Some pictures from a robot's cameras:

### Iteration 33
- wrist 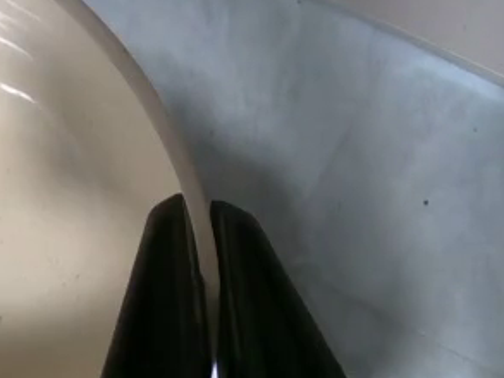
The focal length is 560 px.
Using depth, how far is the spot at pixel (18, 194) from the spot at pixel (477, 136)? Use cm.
58.4 cm

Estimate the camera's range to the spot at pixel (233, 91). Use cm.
66.5 cm


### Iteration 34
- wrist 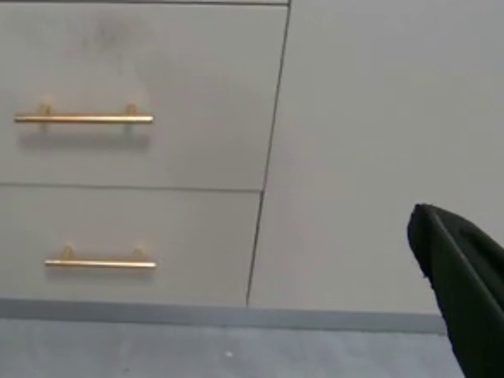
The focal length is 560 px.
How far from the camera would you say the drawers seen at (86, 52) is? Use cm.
57.9 cm

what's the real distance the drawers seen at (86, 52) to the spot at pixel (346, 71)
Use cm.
26.7 cm


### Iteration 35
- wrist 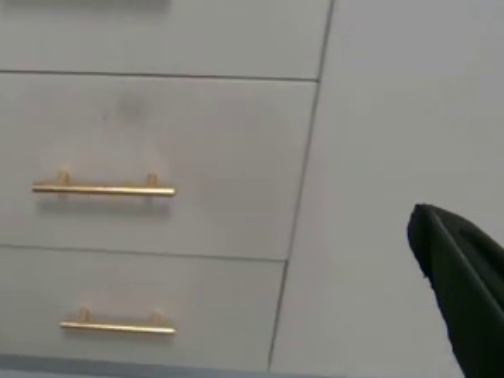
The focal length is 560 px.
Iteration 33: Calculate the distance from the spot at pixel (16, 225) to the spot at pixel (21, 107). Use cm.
3.7 cm


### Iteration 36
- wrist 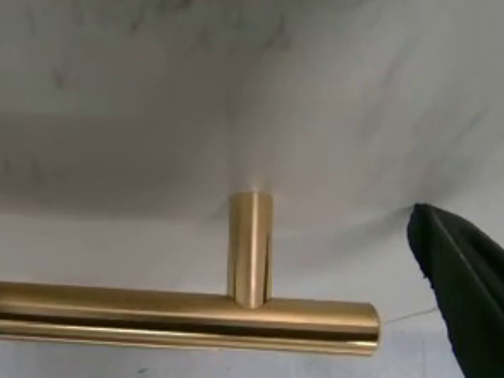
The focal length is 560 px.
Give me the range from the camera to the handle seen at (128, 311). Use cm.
13.3 cm

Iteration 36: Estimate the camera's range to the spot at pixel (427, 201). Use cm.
16.0 cm

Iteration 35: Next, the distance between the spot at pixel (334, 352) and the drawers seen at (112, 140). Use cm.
41.9 cm

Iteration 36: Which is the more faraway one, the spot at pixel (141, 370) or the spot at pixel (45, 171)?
the spot at pixel (141, 370)

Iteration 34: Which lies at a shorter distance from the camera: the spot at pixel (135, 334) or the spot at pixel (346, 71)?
the spot at pixel (346, 71)

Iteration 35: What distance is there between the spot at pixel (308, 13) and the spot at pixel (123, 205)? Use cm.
27.8 cm

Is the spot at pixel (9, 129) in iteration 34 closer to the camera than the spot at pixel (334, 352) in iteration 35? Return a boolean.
true

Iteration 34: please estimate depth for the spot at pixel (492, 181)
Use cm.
70.7 cm

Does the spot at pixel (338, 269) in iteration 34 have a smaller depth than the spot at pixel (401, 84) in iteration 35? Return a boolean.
false

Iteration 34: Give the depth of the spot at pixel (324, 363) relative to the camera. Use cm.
90.0 cm

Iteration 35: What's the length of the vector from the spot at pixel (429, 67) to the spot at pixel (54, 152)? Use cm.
36.8 cm

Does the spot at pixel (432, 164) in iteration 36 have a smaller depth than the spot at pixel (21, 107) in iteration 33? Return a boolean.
true

